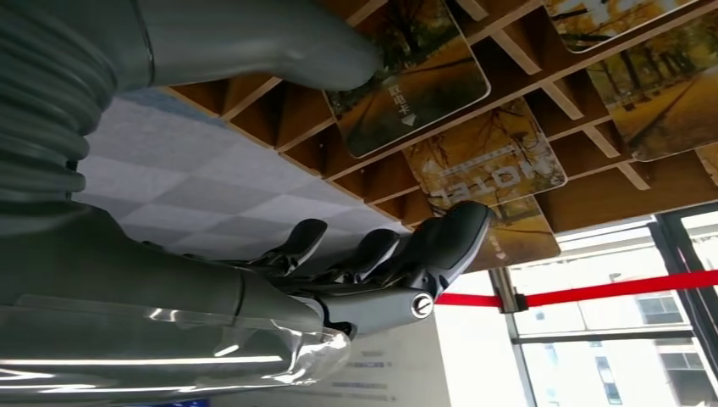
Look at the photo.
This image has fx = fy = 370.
(1) Let me know the depth of point (397, 43). No need to be exact.
Solution: 114 millimetres.
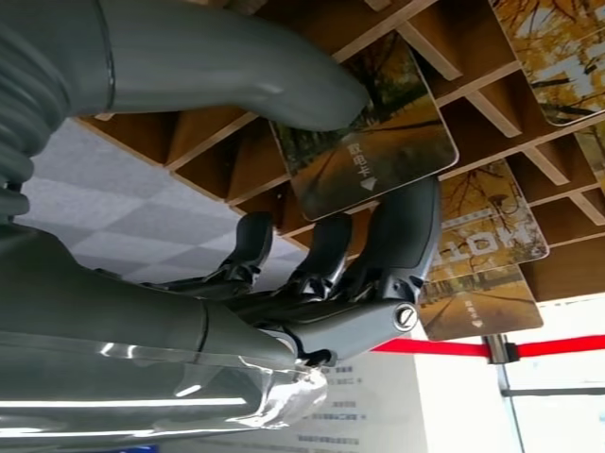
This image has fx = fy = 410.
(2) Let me know the depth of point (358, 189). No need to be exact.
Solution: 115 millimetres.
